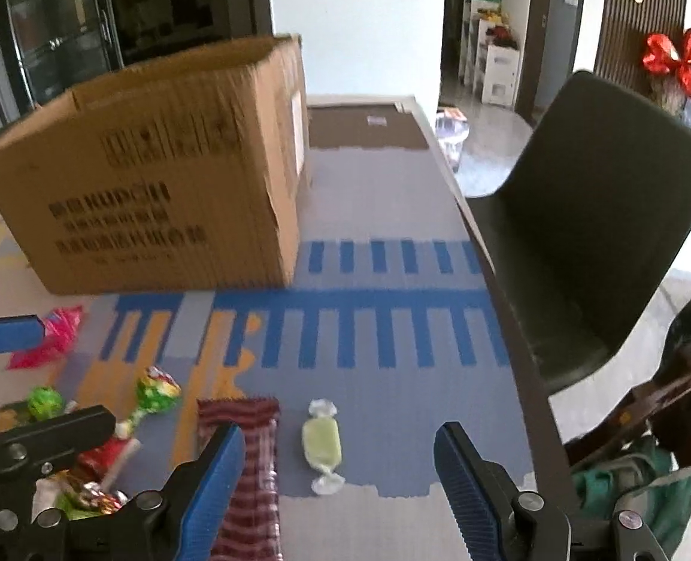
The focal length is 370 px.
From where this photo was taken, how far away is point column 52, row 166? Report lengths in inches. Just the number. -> 6.6
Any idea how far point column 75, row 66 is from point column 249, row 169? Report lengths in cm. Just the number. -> 188.9
